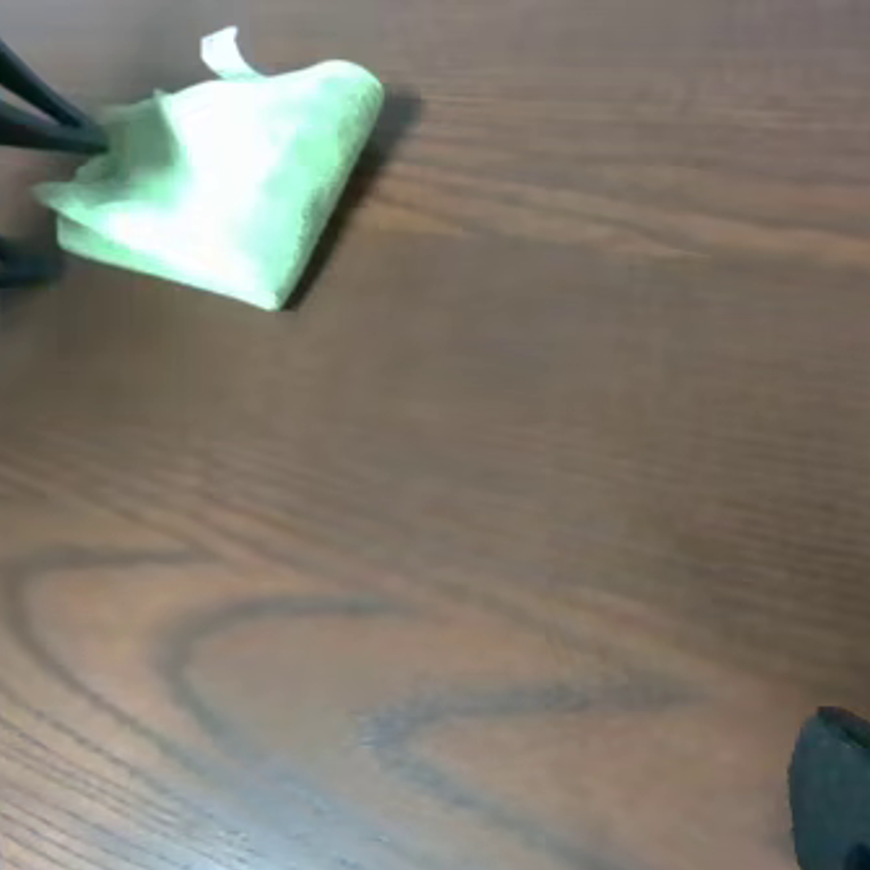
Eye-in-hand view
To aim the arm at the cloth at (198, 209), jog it 3.3 in to the left and 0.6 in up.
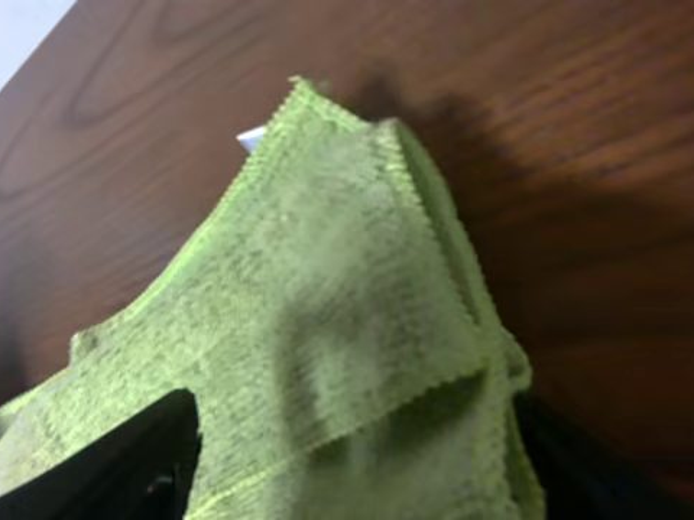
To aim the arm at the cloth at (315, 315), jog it 0.3 in to the left and 0.4 in up.
